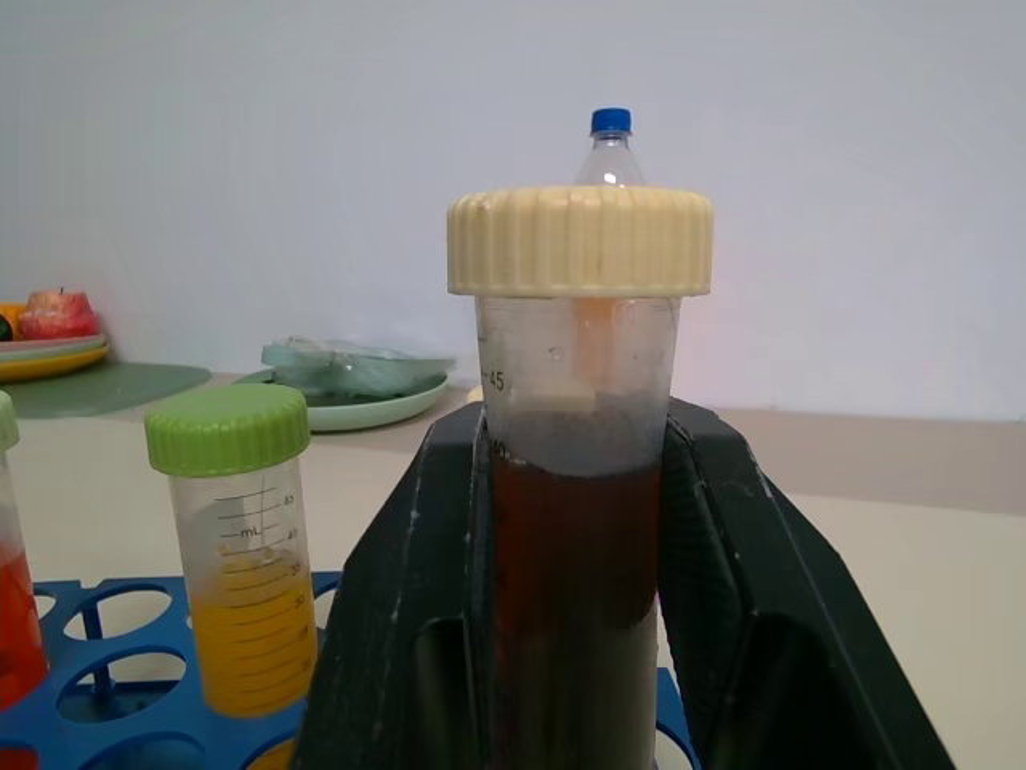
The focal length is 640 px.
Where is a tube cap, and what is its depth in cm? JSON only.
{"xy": [236, 429], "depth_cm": 12.3}
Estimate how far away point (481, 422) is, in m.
0.086
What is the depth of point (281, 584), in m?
0.137
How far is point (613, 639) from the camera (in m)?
0.082
